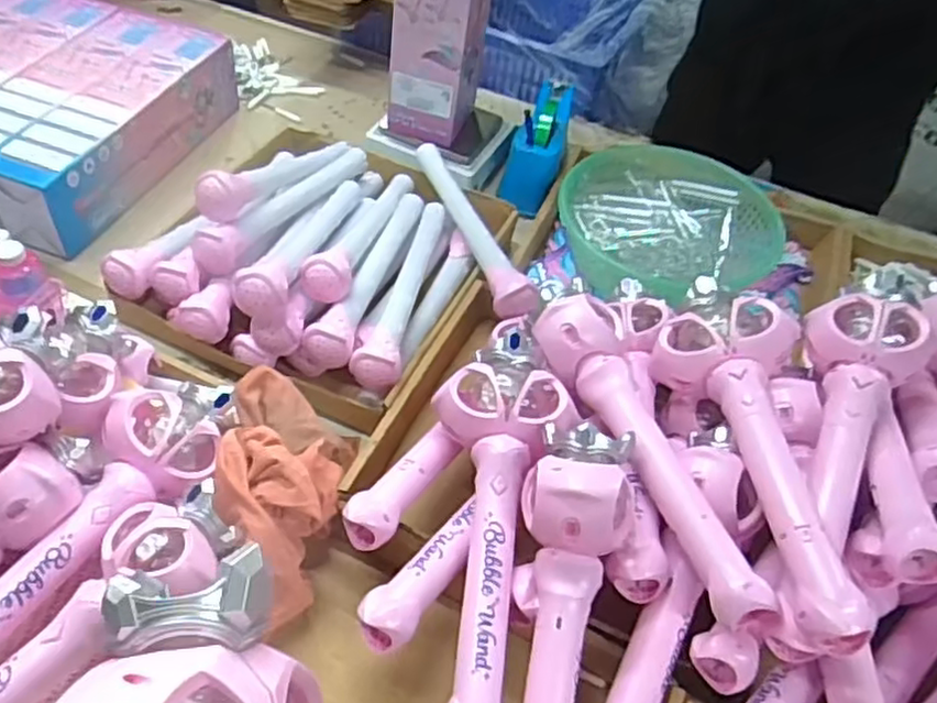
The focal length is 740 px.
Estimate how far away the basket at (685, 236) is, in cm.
93.7
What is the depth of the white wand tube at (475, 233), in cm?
93.0
